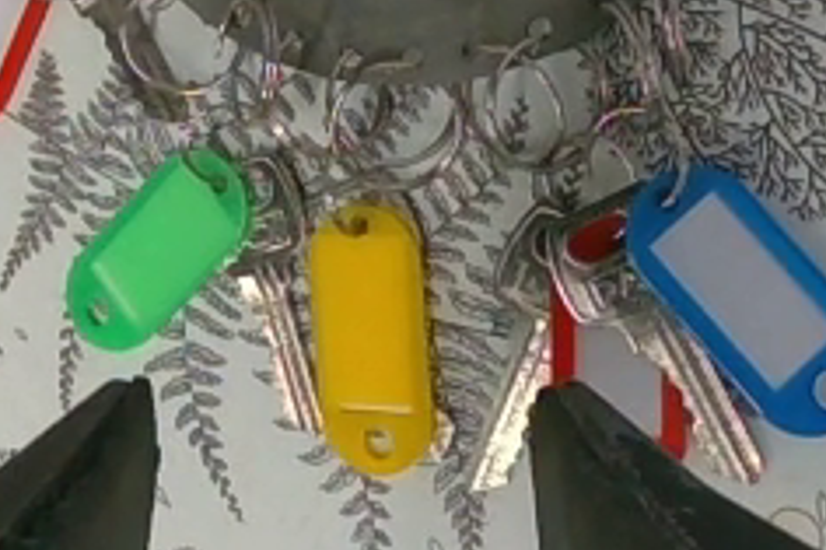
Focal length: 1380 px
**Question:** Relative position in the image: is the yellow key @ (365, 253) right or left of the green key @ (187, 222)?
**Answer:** right

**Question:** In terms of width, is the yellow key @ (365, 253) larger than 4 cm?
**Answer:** no

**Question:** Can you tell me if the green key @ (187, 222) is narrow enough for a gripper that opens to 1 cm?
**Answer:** no

